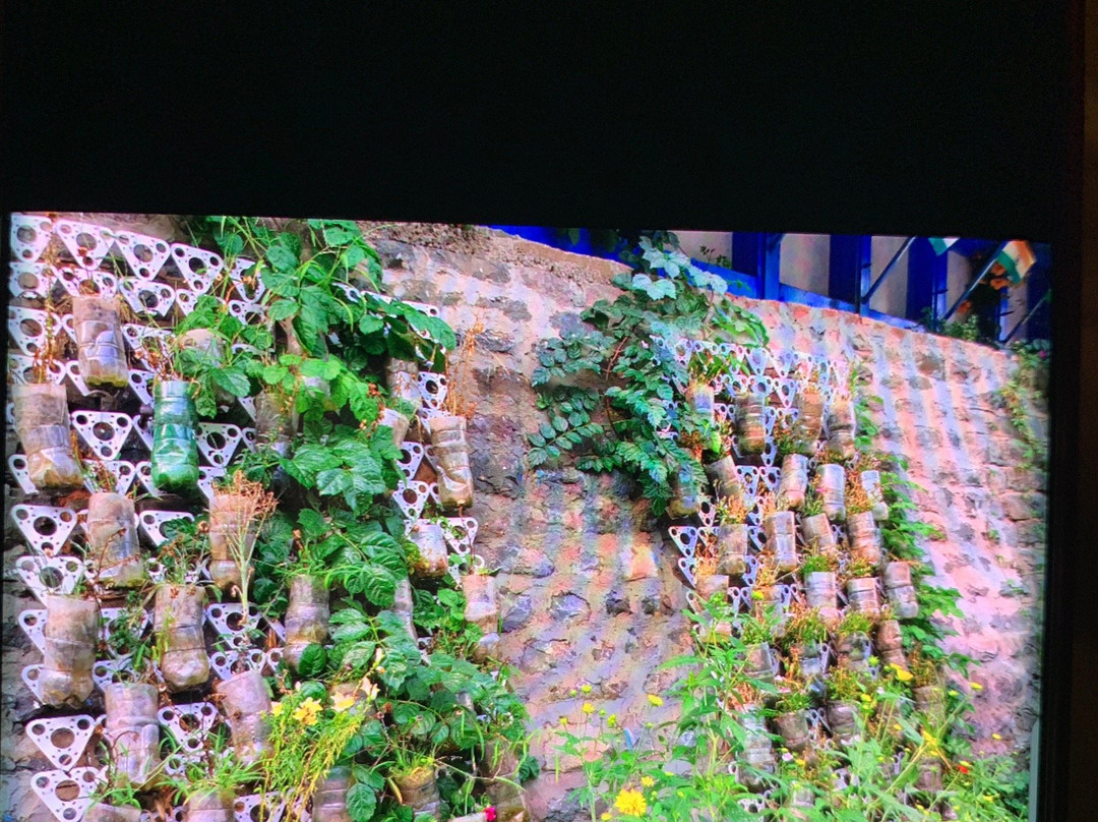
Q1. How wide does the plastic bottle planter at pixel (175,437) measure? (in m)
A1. roughly 0.087 meters

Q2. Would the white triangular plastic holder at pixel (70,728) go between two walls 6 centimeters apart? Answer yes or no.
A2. no

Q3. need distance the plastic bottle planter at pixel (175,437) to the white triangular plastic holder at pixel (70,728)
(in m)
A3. Close to 0.590 meters.

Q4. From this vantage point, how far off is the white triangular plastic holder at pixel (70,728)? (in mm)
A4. Somewhere near 1603 millimeters.

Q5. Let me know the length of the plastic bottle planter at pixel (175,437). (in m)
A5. I'd guess 0.229 meters.

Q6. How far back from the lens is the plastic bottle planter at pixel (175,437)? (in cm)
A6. I'd estimate 172.7 centimeters.

